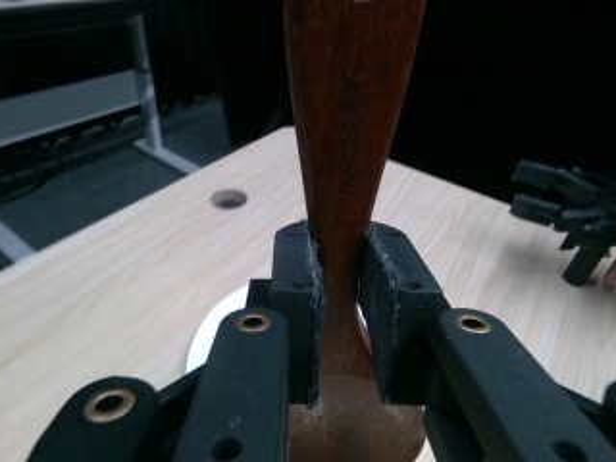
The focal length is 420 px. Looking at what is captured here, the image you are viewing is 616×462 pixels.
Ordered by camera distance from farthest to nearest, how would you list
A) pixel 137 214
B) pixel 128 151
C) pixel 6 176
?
pixel 128 151
pixel 6 176
pixel 137 214

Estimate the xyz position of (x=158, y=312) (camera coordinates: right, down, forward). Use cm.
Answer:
(-14.5, 8.0, 40.3)

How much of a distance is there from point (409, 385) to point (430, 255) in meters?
0.443

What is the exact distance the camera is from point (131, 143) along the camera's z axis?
2.157 metres

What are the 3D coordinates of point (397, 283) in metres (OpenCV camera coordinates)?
(0.017, 0.010, 0.079)

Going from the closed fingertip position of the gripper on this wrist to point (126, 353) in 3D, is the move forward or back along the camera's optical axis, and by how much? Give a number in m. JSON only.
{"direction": "forward", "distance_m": 0.250}

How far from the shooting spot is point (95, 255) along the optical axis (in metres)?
0.459

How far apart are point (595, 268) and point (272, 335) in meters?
0.568

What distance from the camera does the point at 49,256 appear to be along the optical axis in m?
0.452

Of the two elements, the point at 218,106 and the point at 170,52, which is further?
the point at 218,106

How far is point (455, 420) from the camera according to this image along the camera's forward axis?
7.0 centimetres

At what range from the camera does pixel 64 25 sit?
100.7cm

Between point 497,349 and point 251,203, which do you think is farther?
point 251,203

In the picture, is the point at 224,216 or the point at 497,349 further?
the point at 224,216

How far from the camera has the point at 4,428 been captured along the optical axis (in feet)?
1.001

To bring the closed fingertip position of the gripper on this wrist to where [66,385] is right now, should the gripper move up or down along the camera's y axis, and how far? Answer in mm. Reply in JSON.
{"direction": "down", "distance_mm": 119}

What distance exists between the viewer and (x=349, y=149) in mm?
84

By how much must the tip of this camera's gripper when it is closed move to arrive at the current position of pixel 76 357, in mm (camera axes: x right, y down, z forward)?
(-209, 102, 243)

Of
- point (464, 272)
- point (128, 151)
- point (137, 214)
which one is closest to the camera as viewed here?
point (464, 272)

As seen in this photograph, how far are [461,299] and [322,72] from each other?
421 mm

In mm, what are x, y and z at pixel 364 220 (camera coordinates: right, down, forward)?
(13, -2, 96)

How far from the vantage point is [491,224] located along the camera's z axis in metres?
0.566

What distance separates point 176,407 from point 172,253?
431mm

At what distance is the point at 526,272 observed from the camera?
49.3 centimetres

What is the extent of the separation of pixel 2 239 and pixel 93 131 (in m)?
0.983

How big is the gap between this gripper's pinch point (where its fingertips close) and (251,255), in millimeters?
374

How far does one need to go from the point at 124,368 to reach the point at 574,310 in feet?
1.491
